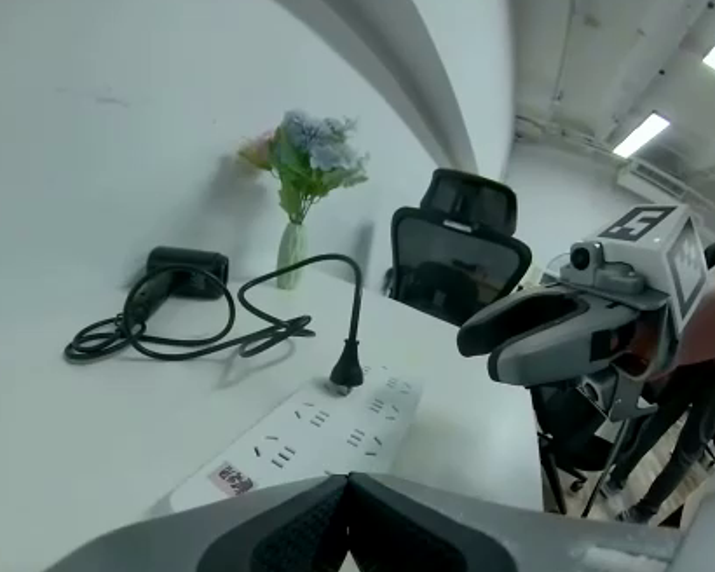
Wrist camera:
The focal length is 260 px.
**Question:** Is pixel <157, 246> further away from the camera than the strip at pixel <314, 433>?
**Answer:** Yes.

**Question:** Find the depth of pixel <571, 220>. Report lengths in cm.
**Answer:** About 375 cm from the camera.

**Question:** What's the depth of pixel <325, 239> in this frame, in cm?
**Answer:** Somewhere near 83 cm.

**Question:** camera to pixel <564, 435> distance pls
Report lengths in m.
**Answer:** Looks like 0.79 m.

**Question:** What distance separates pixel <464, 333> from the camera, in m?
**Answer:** That's 0.19 m.

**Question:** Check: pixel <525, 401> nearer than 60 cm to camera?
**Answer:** Yes.

